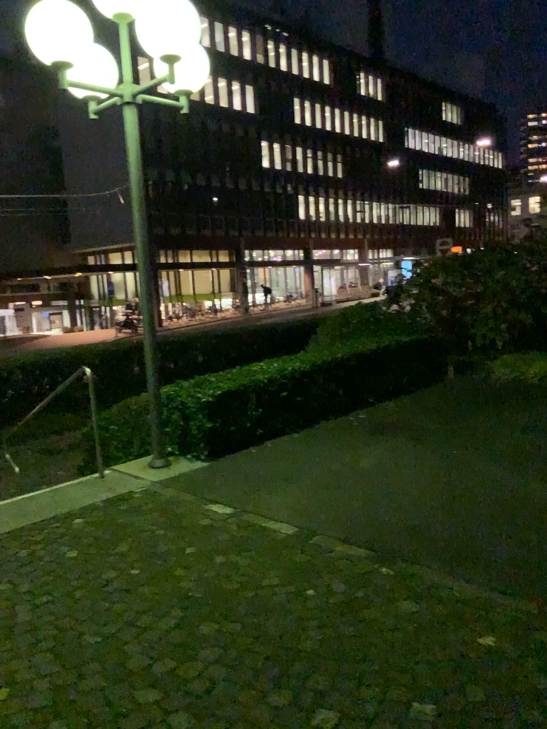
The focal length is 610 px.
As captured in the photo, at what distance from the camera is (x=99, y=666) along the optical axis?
2.54 metres

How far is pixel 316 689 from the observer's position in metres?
2.29

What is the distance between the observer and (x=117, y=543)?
3809 mm

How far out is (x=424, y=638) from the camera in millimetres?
2562

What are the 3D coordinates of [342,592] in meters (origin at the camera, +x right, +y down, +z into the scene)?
(0.35, 1.17, 3.01)

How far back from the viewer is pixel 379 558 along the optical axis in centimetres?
337

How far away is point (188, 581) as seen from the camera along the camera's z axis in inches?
128

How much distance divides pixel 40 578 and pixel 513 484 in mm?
3251

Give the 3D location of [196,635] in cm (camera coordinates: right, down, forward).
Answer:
(-34, 124, 271)

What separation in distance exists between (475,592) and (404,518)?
1.03m

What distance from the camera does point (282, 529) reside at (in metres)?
3.88

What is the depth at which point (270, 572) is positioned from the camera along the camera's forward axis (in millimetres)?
3289

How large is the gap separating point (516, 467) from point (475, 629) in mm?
2502

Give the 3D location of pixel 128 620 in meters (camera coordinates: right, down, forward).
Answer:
(-0.68, 1.25, 2.88)

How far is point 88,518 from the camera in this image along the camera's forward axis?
4.29 metres
